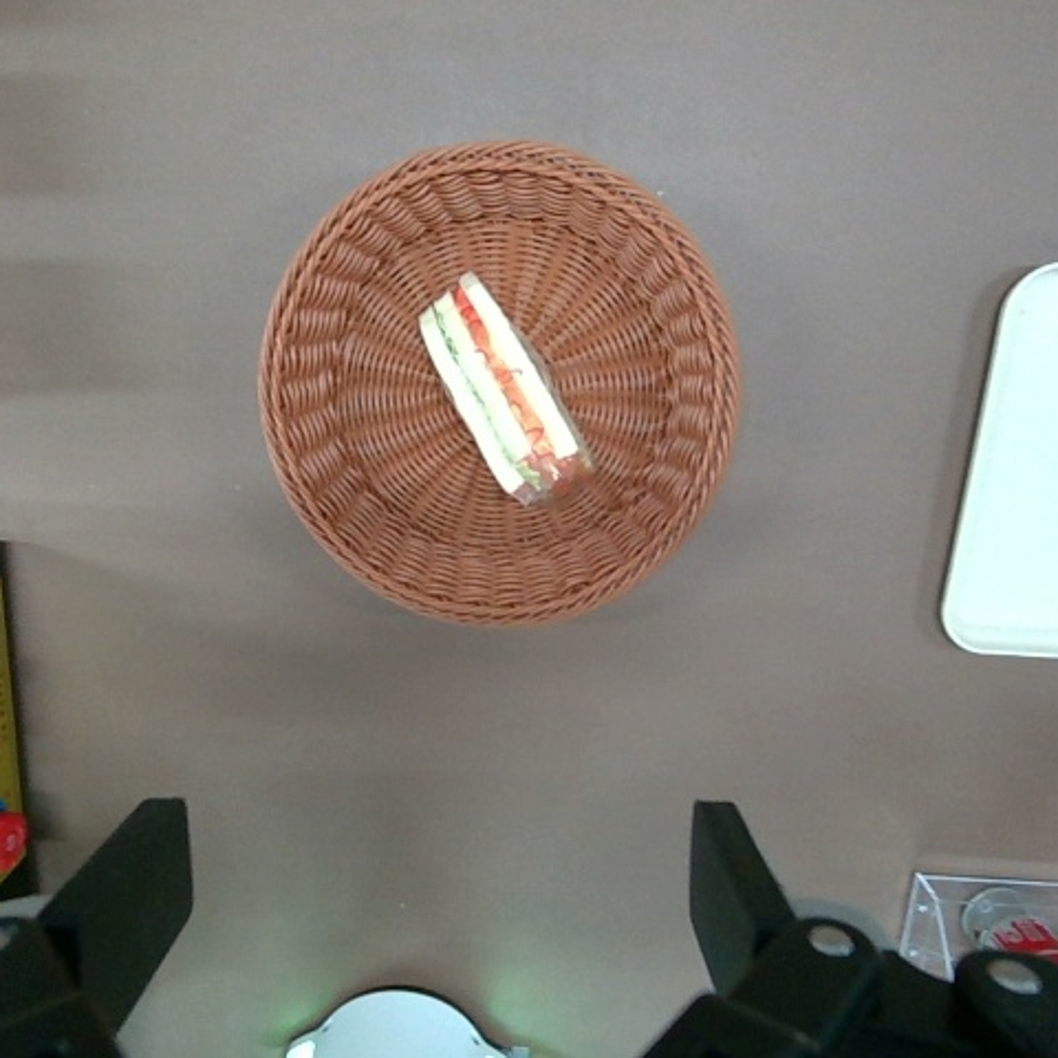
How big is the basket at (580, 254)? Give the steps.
Real size ≈ 29.0 cm
Opposite edges: (500, 144), (500, 624)
Size in the image = 624 − 144 = 480 px
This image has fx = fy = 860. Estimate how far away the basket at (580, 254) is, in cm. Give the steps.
Distance = focal length × real size / size in the image = 860 × 29.0 / 480 = 52.0 cm
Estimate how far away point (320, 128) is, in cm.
53.5
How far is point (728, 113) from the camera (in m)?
0.525
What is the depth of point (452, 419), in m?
0.567
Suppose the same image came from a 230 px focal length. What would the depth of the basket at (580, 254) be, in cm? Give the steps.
Distance = focal length × real size / size in the image = 230 × 29.0 / 480 = 13.9 cm
